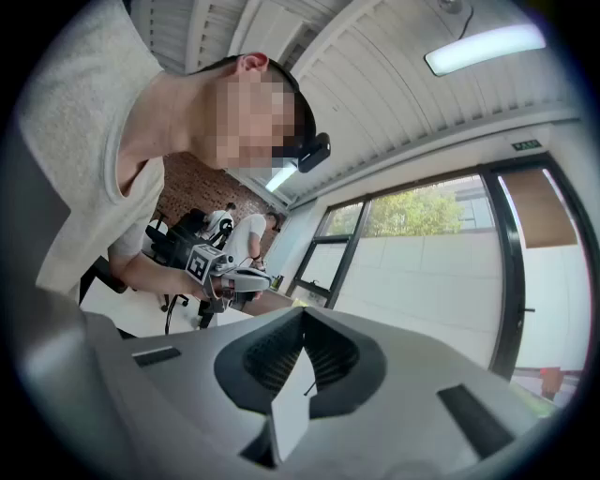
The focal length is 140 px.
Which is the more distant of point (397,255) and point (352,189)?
point (352,189)
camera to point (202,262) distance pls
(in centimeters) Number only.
30
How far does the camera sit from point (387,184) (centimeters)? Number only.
187
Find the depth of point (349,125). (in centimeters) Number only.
152
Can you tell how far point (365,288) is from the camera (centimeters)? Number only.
153
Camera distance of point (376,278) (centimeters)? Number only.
148
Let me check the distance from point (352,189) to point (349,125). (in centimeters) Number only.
107
